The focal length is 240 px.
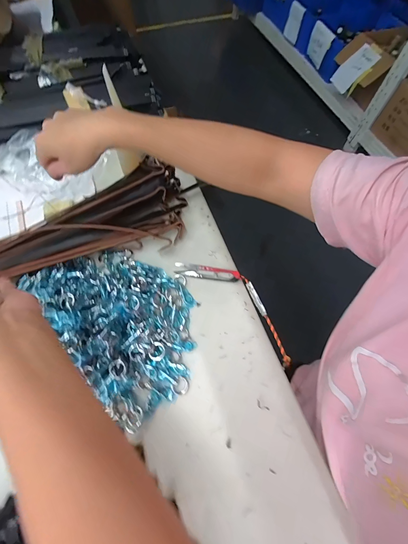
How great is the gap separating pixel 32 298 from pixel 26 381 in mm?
74

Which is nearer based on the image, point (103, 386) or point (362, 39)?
point (103, 386)

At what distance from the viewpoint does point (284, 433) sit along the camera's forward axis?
308 mm

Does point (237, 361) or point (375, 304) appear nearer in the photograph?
point (375, 304)

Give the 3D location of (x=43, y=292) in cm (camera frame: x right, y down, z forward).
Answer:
(-22.9, 2.9, 34.7)

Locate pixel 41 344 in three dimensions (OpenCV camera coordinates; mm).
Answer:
(-127, 57, 191)

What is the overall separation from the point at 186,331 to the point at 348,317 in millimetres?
213

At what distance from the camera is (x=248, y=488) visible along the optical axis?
0.287 meters

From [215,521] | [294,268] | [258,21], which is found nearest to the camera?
[215,521]

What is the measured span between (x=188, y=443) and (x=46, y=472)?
7.77 inches

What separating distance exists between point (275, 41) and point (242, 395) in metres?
2.437

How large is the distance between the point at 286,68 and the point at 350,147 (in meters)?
0.936

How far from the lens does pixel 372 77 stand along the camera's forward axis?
4.802ft

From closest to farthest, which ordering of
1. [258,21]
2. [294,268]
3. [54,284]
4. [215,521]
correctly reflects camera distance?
[215,521], [54,284], [294,268], [258,21]

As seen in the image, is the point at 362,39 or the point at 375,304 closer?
the point at 375,304

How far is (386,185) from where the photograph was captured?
0.226 m

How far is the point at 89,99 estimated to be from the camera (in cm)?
49.0

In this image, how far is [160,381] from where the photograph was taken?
329 millimetres

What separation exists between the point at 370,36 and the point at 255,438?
6.810 feet

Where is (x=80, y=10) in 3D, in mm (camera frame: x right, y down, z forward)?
(-511, -1085, 1007)

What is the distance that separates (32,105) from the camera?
494mm

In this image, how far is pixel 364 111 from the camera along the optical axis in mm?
1493

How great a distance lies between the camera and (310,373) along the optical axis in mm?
460
